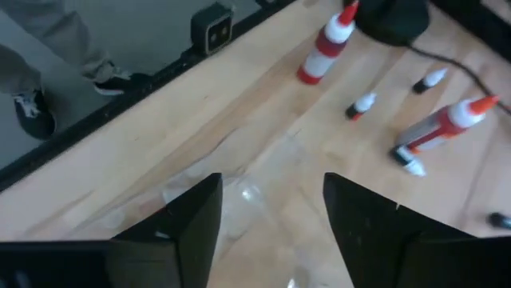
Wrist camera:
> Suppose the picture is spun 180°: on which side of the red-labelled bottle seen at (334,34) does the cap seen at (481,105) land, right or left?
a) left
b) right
a) left
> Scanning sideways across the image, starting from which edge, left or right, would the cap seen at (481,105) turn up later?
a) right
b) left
b) left
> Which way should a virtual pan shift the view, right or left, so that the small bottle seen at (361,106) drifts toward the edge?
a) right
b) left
b) left
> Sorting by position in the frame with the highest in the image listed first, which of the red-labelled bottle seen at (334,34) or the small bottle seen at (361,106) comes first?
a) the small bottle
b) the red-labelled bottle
b) the red-labelled bottle
